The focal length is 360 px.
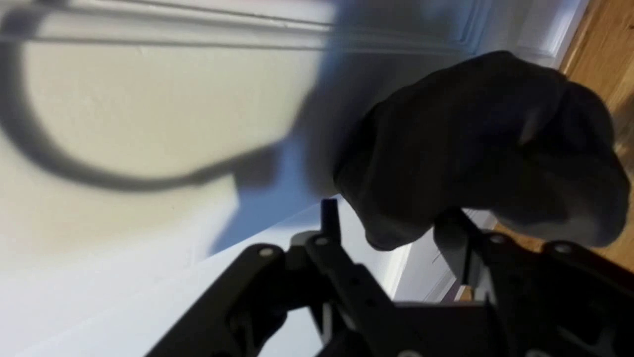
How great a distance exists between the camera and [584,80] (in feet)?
3.676

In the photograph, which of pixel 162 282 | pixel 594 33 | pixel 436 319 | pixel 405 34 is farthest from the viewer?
pixel 594 33

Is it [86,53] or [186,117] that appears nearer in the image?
[86,53]

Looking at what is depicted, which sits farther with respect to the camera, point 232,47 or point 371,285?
point 232,47

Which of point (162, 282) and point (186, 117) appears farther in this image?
point (162, 282)

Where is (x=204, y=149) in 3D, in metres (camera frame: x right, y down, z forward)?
(-0.047, -0.012, 0.147)

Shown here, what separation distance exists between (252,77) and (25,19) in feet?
0.251

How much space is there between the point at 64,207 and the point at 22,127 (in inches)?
1.13

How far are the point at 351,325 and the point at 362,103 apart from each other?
0.172 meters

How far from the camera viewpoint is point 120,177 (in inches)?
4.92

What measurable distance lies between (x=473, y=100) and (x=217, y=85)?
0.378 ft

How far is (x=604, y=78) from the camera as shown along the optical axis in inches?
42.55

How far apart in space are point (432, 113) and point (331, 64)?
0.194 ft

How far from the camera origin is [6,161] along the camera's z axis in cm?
9.8

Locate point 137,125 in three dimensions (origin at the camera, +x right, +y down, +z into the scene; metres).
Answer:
(-0.061, -0.018, 0.122)

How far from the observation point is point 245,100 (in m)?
0.153

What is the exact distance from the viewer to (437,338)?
0.084 meters

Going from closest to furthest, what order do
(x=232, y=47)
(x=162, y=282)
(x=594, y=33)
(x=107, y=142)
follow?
(x=107, y=142), (x=232, y=47), (x=162, y=282), (x=594, y=33)

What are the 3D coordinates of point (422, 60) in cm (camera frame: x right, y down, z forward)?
(8.1, -9.5, 28.6)

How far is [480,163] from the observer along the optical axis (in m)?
0.177

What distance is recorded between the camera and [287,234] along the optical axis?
0.224 m

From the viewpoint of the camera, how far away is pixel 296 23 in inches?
6.49

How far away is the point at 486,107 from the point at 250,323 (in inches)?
5.46
